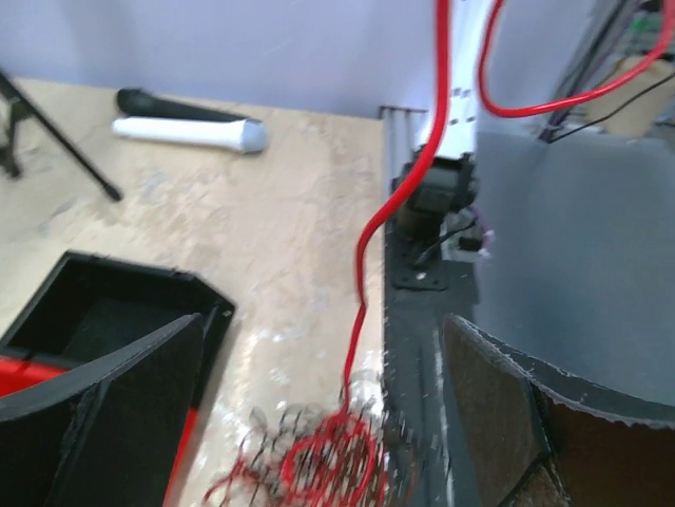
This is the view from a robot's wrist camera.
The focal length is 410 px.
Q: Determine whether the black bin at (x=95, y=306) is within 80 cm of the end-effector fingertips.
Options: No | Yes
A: Yes
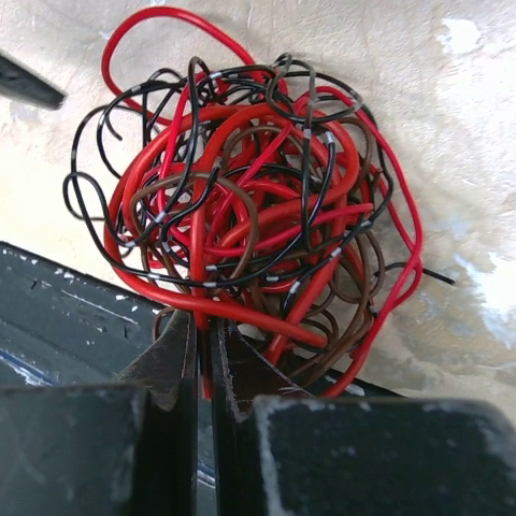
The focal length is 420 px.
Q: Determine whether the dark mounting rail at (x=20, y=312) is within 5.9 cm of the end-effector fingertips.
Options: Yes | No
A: No
